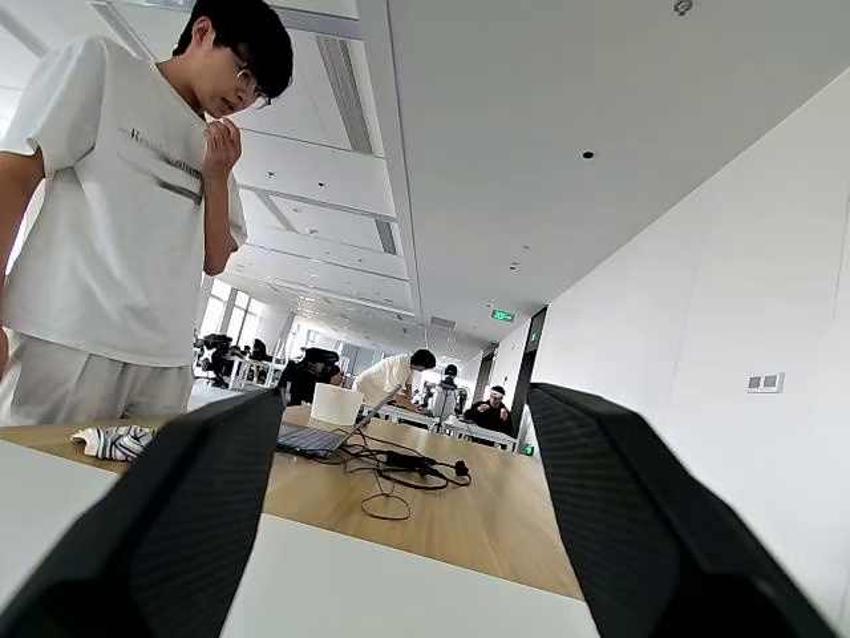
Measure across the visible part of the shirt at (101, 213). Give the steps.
True span ≈ 56.4 cm
Endpoints: (100, 356), (104, 39)
Span in the image = √((104 - 100)² + (356 - 39)²) = 317 px
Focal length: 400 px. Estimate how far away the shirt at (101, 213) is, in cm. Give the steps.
Depth = focal length · true span / span in the image = 400 · 56.4 / 317 = 71.2 cm
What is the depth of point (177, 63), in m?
0.812
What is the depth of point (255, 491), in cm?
8.7
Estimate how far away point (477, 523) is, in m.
0.658
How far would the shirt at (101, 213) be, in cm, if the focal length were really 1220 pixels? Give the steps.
Depth = focal length · true span / span in the image = 1220 · 56.4 / 317 = 217.1 cm
